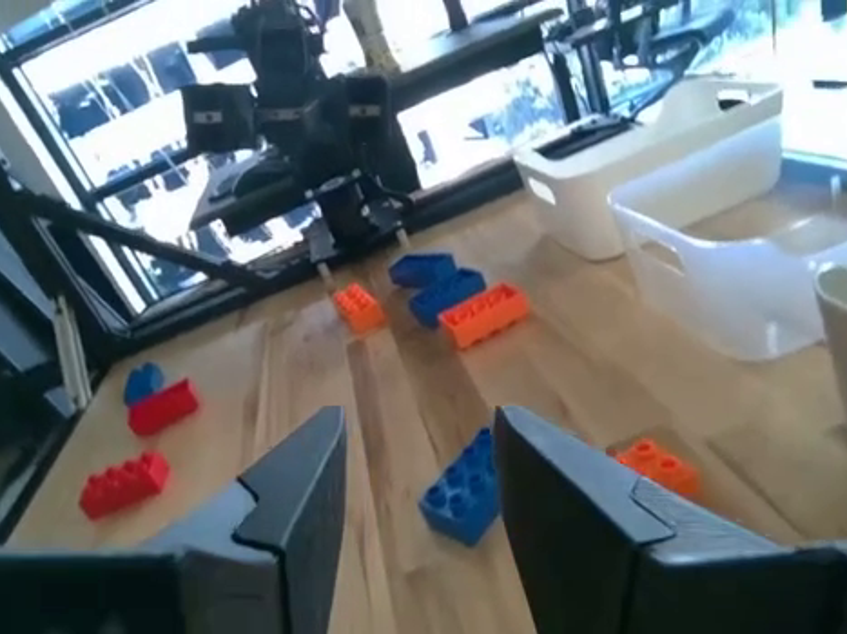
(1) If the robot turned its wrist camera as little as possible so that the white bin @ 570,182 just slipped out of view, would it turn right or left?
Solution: left
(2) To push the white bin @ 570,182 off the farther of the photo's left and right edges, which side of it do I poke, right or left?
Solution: right
